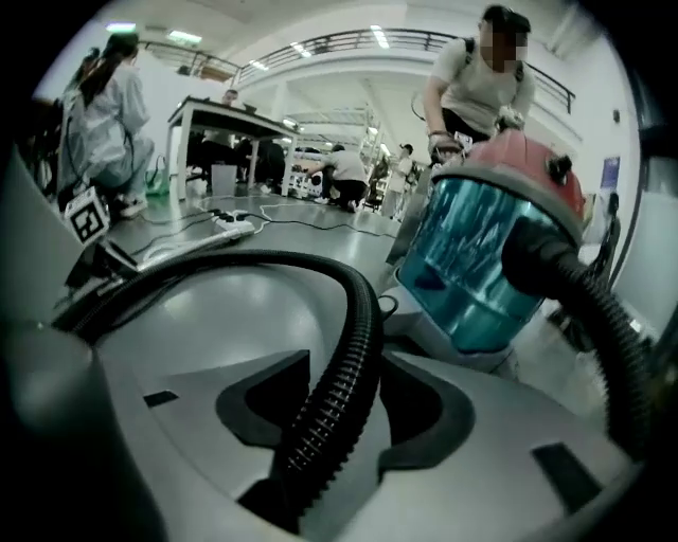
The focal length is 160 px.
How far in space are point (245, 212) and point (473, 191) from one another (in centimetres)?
76.6

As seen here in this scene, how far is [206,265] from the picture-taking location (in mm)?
319

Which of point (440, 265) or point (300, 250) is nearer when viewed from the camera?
point (440, 265)

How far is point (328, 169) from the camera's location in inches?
63.49

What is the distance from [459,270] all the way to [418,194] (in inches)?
14.45

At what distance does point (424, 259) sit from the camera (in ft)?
0.890

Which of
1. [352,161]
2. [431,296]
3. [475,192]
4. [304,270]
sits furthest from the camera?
[352,161]

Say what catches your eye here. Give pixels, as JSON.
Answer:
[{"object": "red lid", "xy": [516, 162]}, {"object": "hose", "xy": [345, 369]}]

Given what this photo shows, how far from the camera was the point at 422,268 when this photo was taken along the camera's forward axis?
0.894ft

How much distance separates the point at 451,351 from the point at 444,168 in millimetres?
313

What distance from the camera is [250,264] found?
1.303ft

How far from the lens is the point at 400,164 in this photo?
2.636m

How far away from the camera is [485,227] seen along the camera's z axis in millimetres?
171

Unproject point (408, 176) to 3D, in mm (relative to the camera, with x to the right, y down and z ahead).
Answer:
(1281, -1878, 2749)

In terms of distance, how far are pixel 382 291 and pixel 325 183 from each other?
1670mm

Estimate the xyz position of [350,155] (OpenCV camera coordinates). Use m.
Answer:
(0.076, -1.259, 1.503)

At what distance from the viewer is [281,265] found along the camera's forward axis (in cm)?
43.7

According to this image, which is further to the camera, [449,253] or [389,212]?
[389,212]
